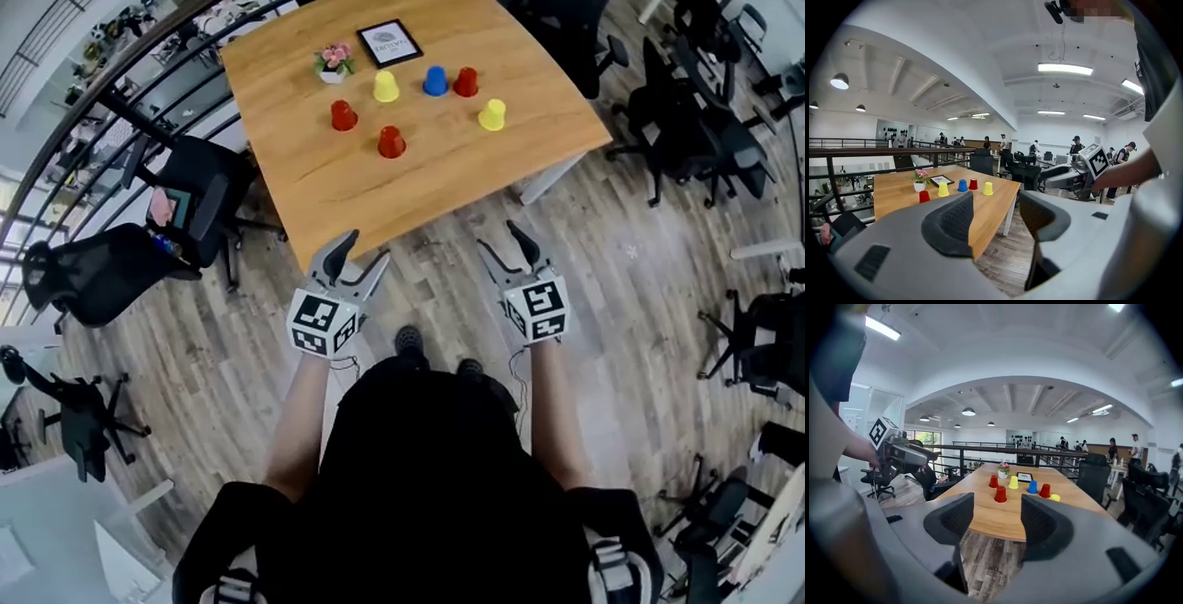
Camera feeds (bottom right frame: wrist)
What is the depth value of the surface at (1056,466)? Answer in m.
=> 1.2 m.
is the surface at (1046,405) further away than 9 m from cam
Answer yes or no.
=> No.
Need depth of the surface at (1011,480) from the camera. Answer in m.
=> 0.6 m.
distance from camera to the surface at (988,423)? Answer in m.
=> 6.3 m.
